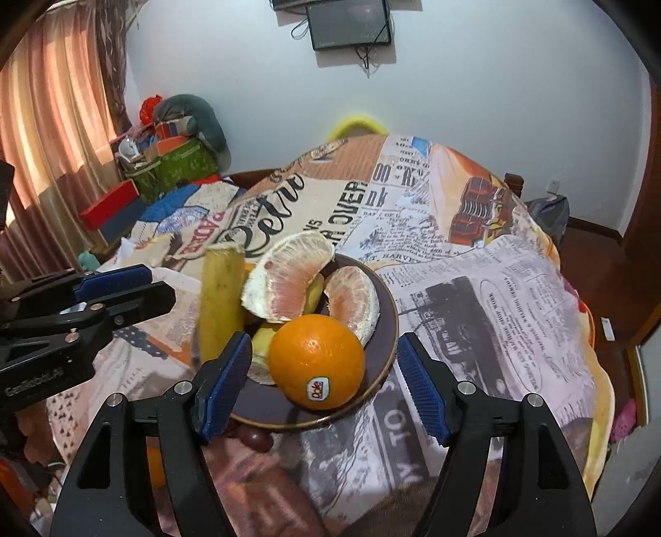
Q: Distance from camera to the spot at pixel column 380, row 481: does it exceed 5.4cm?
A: yep
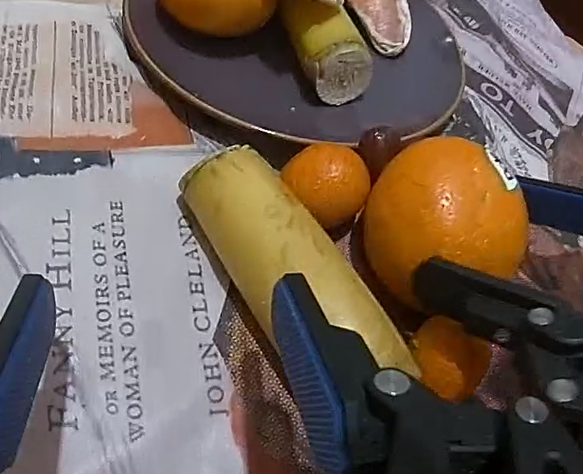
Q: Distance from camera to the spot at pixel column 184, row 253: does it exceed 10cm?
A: yep
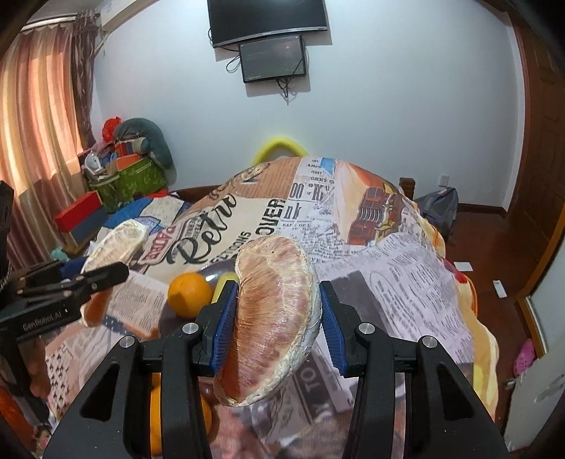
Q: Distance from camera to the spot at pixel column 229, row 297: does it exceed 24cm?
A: nope
